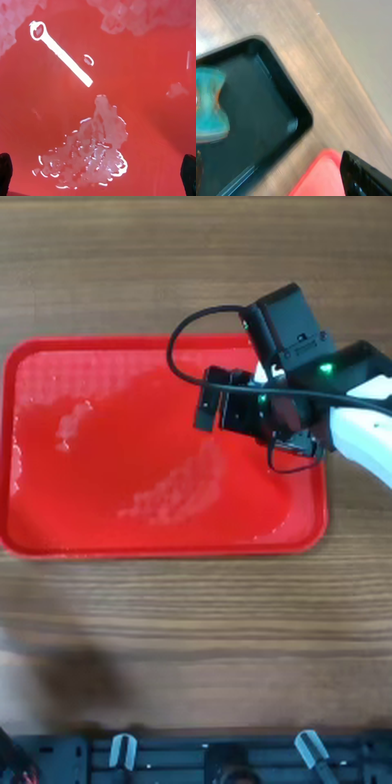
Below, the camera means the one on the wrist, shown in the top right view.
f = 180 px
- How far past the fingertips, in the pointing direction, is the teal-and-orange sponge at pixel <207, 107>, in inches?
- 5.3 in
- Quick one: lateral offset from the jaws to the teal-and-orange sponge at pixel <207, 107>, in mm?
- 85 mm to the left
